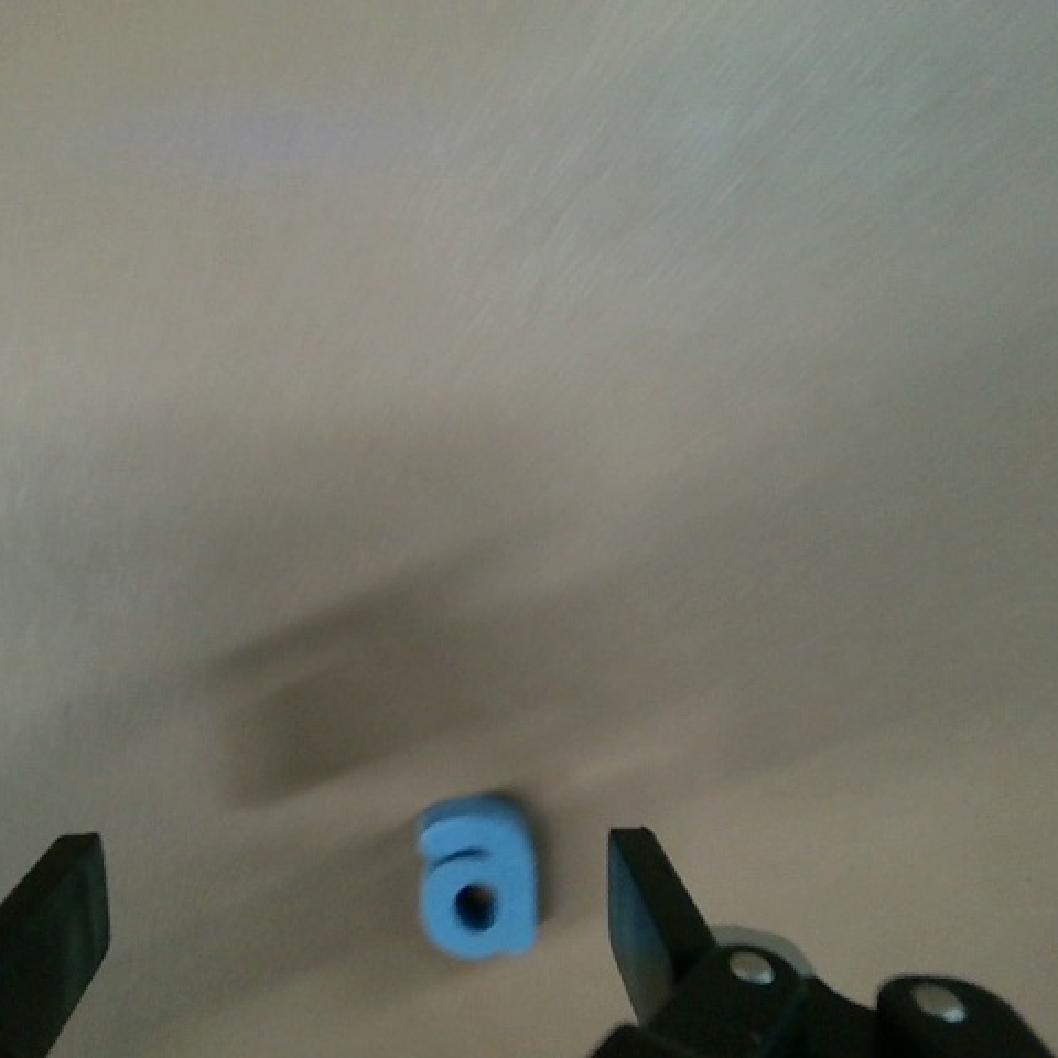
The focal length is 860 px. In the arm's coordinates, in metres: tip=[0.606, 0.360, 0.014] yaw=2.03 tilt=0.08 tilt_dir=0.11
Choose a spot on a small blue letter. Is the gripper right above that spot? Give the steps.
Small blue letter: at (477, 843)
Going straight down, the gripper lands at: (365, 799)
Gap right in the picture ≈ 0.023 m
Gap up in the picture ≈ -0.006 m
Picture right, in the arm's axes = (cos(yaw), sin(yaw)) = (cos(2.03), sin(2.03)) = (-0.443, 0.896)
Picture up, in the arm's axes = (-sin(yaw), cos(yaw)) = (-0.896, -0.443)
Move = gap right · picture right + gap up · picture up = 0.023 · (-0.443, 0.896) + (-0.006) · (-0.896, -0.443) = (-0.005, 0.023) m
New position = tip + move = (0.606, 0.360) + (-0.005, 0.023) = (0.601, 0.383) m
Length of the move = √((-0.005)² + 0.023²) = 0.024 m
Lined up (within 0.02 m)? 0.024 ≥ 0.02, so no
